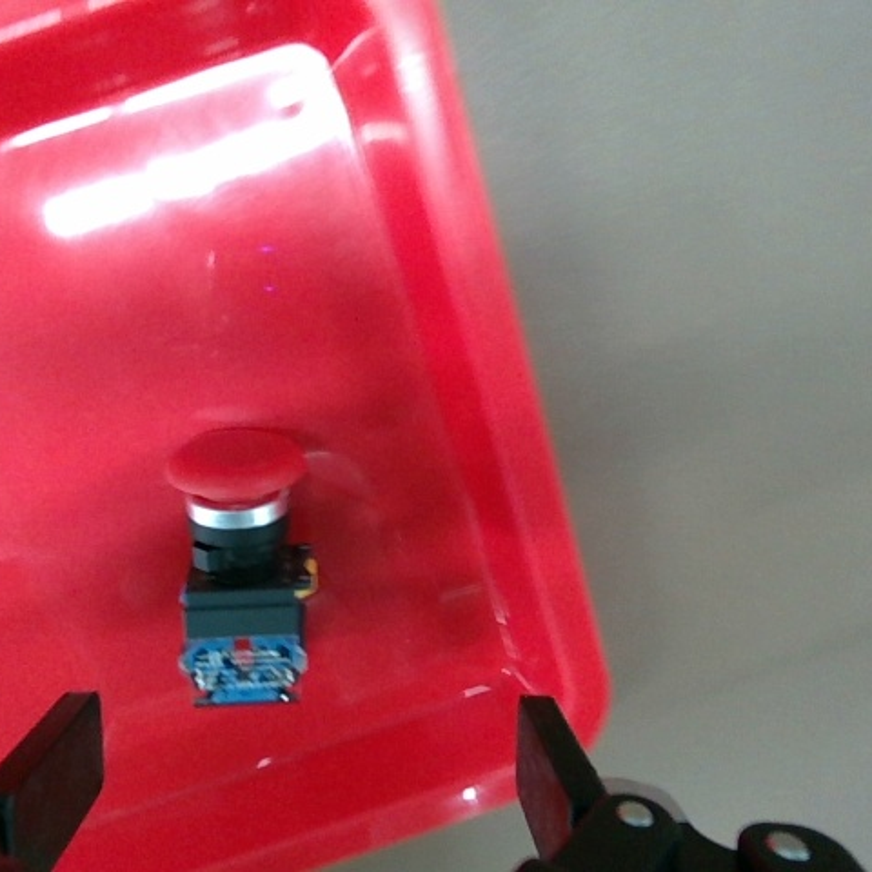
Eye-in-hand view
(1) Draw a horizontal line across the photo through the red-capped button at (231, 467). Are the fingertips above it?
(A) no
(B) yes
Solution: A
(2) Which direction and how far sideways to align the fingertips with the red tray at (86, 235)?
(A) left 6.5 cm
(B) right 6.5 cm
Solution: A
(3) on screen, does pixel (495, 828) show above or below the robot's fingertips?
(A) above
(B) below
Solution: B
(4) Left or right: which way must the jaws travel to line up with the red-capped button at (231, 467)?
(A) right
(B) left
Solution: B
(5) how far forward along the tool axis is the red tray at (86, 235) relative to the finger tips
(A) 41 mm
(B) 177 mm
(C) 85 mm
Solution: A
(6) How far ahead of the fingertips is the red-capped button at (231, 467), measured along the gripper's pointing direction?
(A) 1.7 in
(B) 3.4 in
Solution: A
